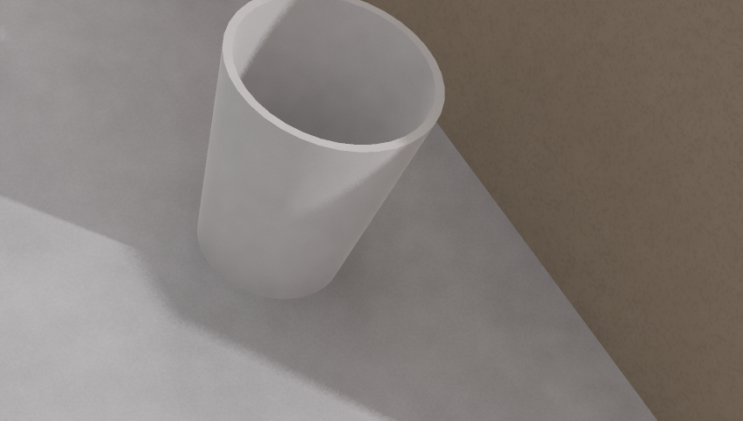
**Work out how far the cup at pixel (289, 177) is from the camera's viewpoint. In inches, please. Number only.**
24.2

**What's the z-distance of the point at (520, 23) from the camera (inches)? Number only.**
27.3

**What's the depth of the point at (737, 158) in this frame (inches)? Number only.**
24.4

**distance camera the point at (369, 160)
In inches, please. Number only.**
23.9

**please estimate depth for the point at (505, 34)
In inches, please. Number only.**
27.6

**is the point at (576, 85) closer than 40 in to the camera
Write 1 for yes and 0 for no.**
1

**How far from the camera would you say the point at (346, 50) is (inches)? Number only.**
26.0

